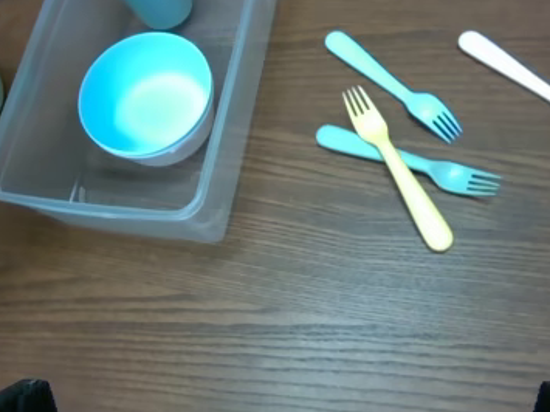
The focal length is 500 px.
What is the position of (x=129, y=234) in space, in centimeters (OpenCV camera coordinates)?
(-13.2, 2.6, 46.0)

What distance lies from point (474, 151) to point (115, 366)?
354 millimetres

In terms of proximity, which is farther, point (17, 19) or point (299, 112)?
point (17, 19)

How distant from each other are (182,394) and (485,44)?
0.40 m

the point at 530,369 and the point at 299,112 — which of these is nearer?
the point at 530,369

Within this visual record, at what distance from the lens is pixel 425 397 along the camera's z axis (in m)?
0.37

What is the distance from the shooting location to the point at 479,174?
0.41m

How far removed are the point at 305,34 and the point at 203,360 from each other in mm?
322

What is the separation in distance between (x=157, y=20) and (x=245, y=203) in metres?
0.21

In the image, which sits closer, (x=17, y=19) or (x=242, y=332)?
(x=242, y=332)

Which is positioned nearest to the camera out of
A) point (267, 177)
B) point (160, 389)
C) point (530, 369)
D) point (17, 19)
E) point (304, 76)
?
point (530, 369)

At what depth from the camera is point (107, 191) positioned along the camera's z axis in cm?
48.1

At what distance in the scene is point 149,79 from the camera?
48.9 centimetres

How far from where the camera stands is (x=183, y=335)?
0.42 meters

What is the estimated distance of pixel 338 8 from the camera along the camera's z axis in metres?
0.51

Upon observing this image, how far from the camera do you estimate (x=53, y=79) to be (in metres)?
0.45

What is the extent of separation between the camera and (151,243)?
45.3 centimetres

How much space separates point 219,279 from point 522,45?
0.34 metres

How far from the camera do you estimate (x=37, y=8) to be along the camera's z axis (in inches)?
23.06

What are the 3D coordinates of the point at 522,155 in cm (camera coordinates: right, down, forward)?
(20.8, -4.2, 41.7)

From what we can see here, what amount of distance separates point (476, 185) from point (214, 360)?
0.848 feet

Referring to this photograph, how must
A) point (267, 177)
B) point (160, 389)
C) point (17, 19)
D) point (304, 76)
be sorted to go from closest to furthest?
point (160, 389), point (267, 177), point (304, 76), point (17, 19)

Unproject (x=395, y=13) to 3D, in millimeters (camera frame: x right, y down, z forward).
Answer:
(118, -187, 491)
